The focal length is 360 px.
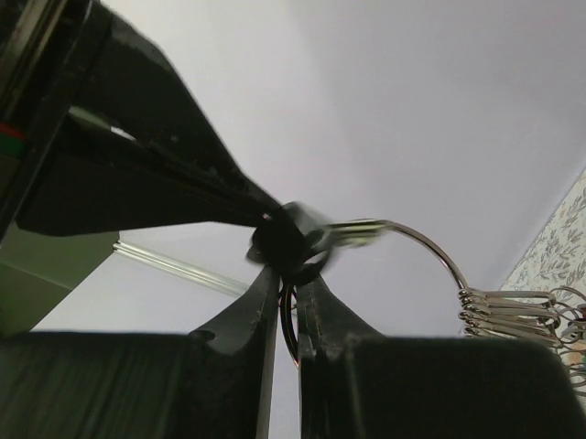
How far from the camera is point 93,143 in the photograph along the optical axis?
0.260 feet

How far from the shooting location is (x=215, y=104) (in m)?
0.70

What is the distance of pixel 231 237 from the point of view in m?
0.86

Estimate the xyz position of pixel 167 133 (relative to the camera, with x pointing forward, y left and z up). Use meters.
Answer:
(0.085, 0.031, 0.022)

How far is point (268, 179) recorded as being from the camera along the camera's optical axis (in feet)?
2.52

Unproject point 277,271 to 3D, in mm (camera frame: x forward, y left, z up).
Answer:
(124, 6, -16)

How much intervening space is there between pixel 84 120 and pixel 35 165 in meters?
0.02

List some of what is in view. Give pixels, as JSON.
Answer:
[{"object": "thin silver keyring", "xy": [287, 324]}, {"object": "larger silver ring", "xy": [434, 248]}]

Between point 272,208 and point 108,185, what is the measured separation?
0.05 metres

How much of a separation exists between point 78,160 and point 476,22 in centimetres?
62.3

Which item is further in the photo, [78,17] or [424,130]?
[424,130]

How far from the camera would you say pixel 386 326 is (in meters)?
0.90

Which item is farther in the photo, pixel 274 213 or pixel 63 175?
pixel 274 213

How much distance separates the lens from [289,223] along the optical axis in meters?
0.12

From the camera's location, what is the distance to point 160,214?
3.77 inches

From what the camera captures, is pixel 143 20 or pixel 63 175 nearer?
pixel 63 175

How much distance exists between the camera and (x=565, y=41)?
0.51 metres

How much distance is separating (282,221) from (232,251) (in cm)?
78.5
